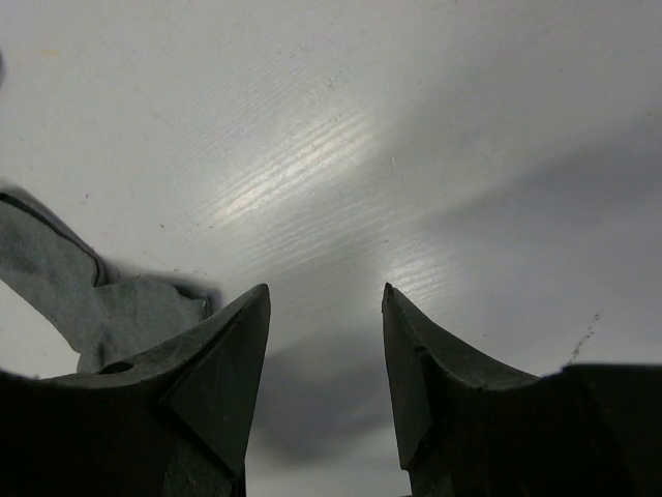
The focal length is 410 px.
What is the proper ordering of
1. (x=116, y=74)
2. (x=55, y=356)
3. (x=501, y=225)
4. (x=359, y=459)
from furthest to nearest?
(x=55, y=356)
(x=359, y=459)
(x=116, y=74)
(x=501, y=225)

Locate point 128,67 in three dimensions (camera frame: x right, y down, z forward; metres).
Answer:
(-0.131, -0.111, 0.250)

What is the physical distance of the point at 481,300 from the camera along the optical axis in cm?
21.7

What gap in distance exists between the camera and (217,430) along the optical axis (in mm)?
89

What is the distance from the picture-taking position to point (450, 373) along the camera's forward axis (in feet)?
0.234

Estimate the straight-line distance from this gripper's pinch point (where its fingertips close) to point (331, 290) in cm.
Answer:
9.7

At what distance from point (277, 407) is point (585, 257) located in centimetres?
21.7

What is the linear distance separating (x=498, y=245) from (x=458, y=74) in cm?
8.6

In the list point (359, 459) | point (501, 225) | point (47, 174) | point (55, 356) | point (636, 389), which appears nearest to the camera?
point (636, 389)

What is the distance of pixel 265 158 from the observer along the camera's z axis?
236 millimetres

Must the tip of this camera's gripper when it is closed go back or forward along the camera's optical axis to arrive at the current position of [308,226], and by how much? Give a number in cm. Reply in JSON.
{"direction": "forward", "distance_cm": 8.9}

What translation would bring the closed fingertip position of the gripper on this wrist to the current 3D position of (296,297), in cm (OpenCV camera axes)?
(-2.2, 1.4, 10.6)

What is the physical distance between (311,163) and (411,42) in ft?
0.258

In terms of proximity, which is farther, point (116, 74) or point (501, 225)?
point (116, 74)

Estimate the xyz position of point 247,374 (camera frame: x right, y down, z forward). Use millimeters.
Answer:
(-26, 36, 115)

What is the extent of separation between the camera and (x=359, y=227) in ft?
0.748

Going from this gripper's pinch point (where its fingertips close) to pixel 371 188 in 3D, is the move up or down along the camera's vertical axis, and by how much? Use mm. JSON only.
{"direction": "up", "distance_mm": 49}

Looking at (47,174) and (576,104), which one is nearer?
(576,104)

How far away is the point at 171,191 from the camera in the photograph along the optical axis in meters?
0.265

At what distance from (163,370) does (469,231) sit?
17.0cm

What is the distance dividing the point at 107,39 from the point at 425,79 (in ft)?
0.654

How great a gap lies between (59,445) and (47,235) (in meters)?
0.340

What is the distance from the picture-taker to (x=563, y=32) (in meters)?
0.172

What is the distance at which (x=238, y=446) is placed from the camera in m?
0.106

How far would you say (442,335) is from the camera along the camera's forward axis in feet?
0.318

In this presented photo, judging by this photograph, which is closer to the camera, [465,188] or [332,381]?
[465,188]

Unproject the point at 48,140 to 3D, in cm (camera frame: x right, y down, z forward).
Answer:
(-21.0, -7.6, 28.9)
